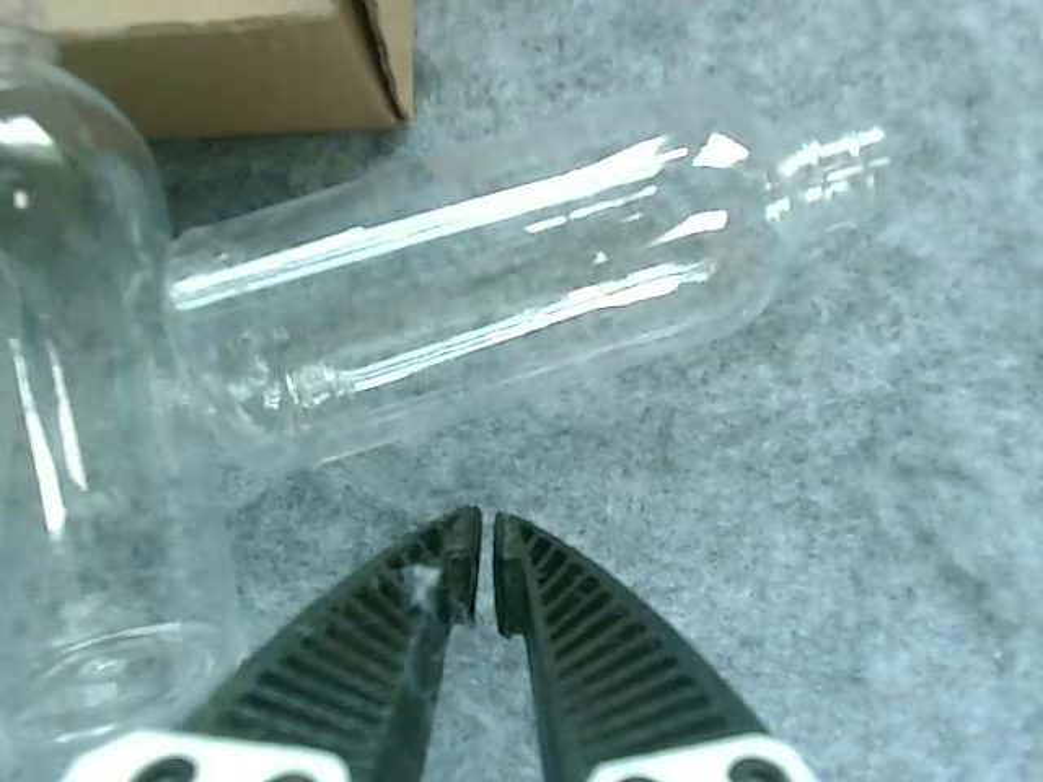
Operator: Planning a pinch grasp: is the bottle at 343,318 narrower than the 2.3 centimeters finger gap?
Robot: no
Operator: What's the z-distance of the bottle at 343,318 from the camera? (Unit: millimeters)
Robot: about 143 millimeters
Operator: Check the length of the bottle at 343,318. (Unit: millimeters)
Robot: about 142 millimeters
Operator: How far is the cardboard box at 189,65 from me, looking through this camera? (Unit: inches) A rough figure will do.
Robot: about 5 inches
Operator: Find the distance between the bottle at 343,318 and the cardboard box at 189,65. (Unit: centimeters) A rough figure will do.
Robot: about 5 centimeters
